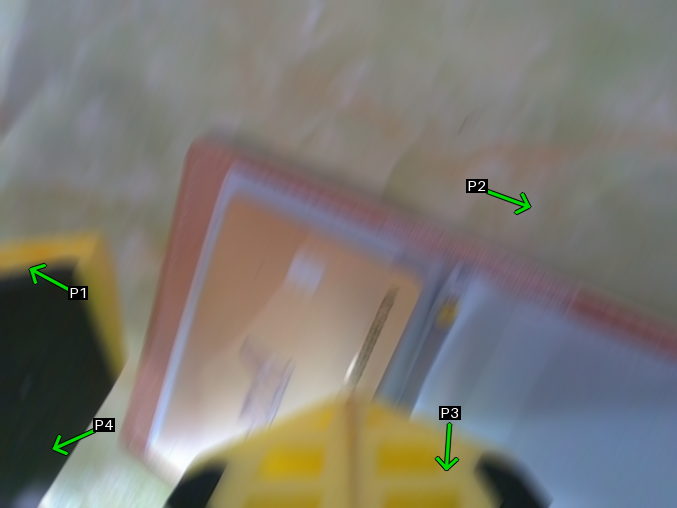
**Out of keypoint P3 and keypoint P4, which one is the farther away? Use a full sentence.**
When keypoint P3 and keypoint P4 are compared by camera distance, the farther is keypoint P4.

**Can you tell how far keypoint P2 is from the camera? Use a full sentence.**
In camera coordinates, keypoint P2 has a depth of 91 millimetres.

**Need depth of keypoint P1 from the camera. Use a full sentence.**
Keypoint P1 has a depth from the camera of 85 millimetres.

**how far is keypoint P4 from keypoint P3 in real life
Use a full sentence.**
A string stretched from keypoint P3 to keypoint P4 would measure 88 millimetres.

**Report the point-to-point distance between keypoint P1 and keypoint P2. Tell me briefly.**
Straight-line distance, keypoint P1 to keypoint P2: 107 millimetres.

